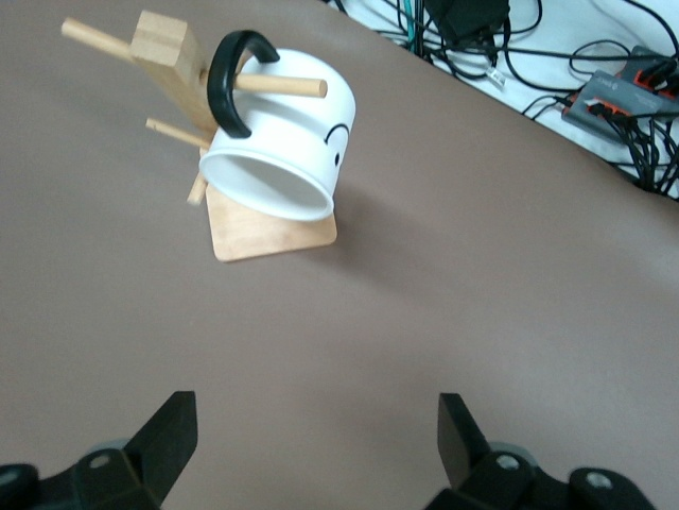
How much reach is still needed along the approach axis to get level with the cup at 282,138 in centimeters? Number only.
9.5
In the wrist camera, up or down from the end effector centerline, how far is the cup at 282,138 in centimeters?
up by 12.7
how far left or right do the fingers have to go to be in line with the cup at 282,138
(in centimeters)
left by 2.6
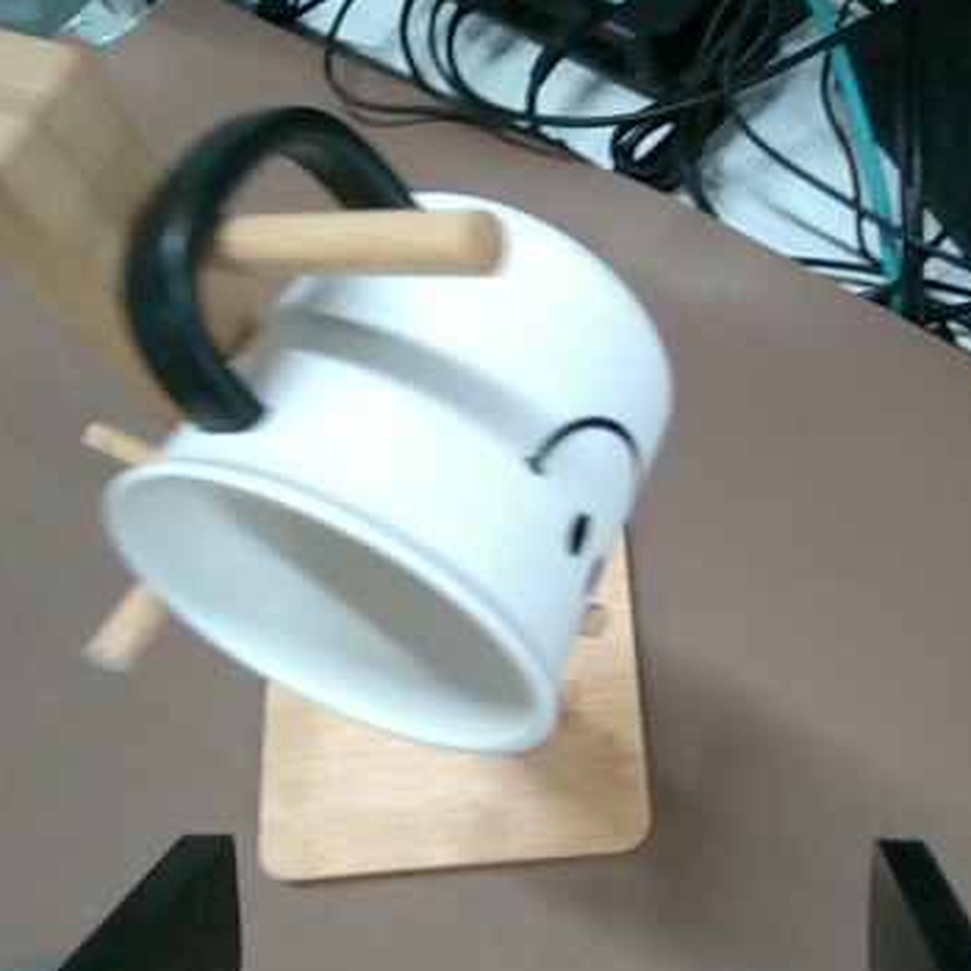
How much reach is still needed along the approach axis to get level with the cup at 406,509 in centimeters? Number only.
1.9
In the wrist camera, up or down from the end effector centerline, how far is the cup at 406,509 in centimeters?
up by 5.8
how far left or right do the fingers have to go to be in line with the cup at 406,509
(in centimeters)
left by 2.5
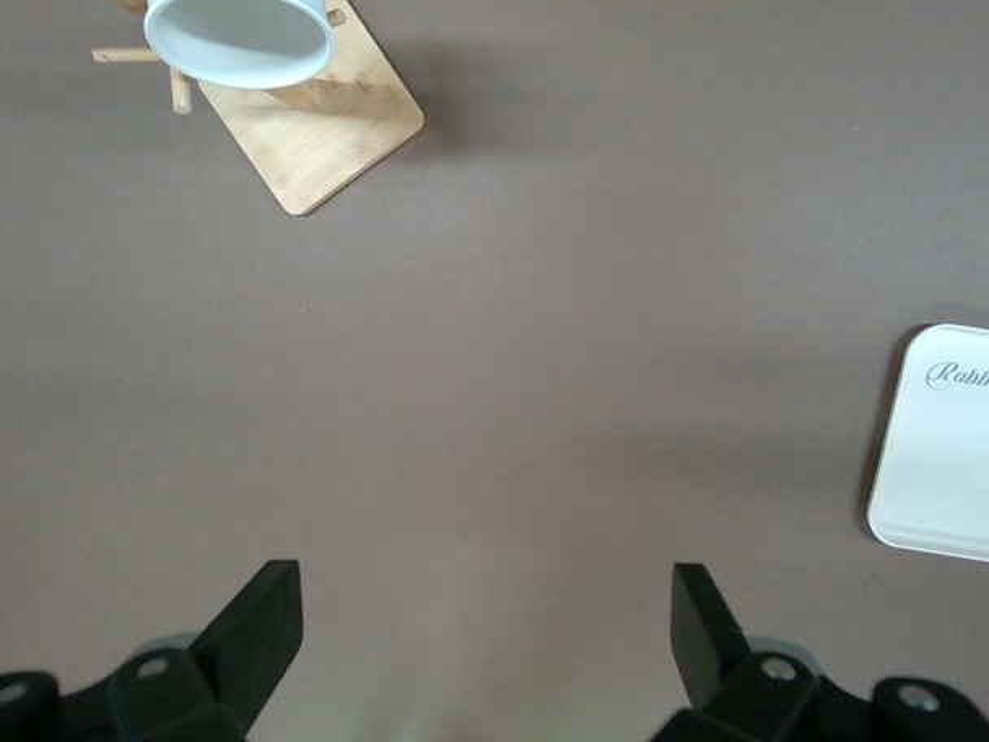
How much reach is still needed along the approach axis to get level with the cup at 236,28 in centimeters? Number only.
22.5
In the wrist camera, up or down from the end effector centerline, how far is the cup at 236,28 in centimeters?
up by 23.8
how far left or right do the fingers have to go to be in line with the cup at 236,28
(in centimeters)
left by 16.0
